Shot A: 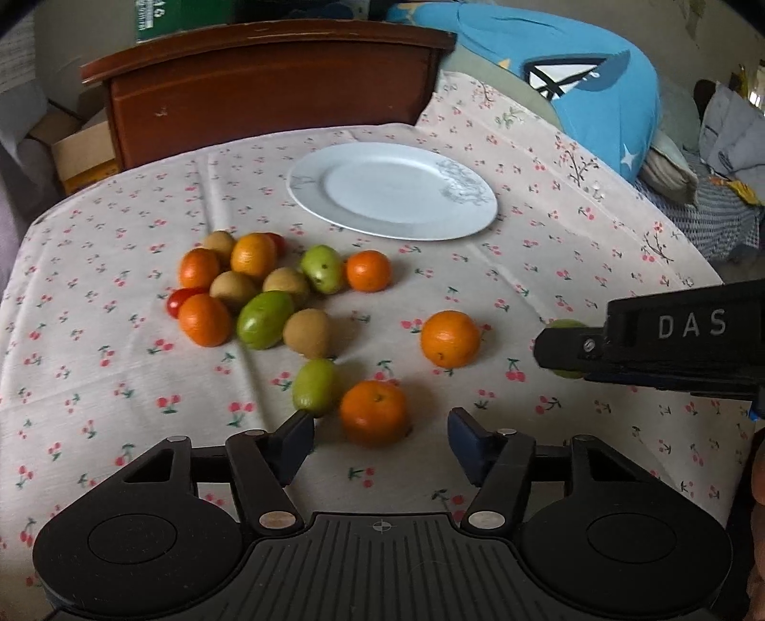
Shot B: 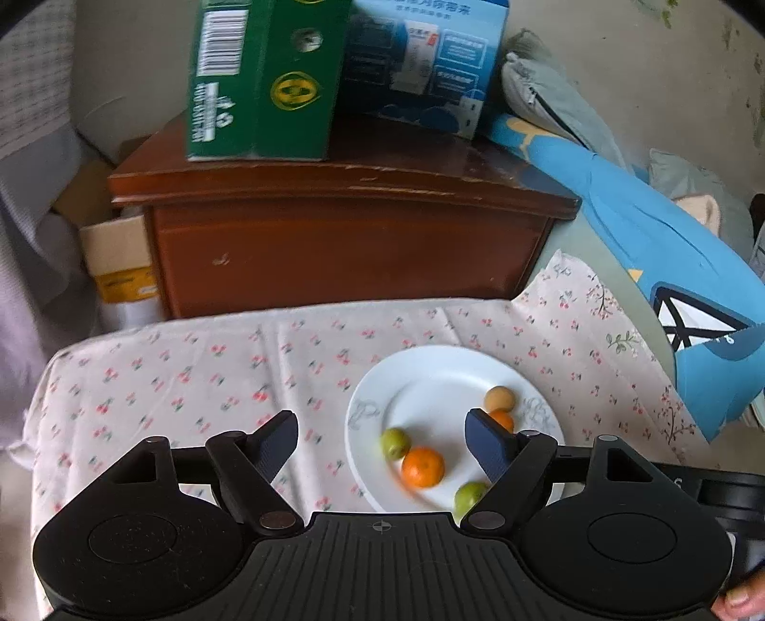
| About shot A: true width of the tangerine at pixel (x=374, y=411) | 3.1 cm |
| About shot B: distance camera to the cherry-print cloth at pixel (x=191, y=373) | 29.1 cm |
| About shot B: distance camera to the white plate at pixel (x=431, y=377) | 33.7 cm |
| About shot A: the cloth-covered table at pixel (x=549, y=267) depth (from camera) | 27.9 cm |
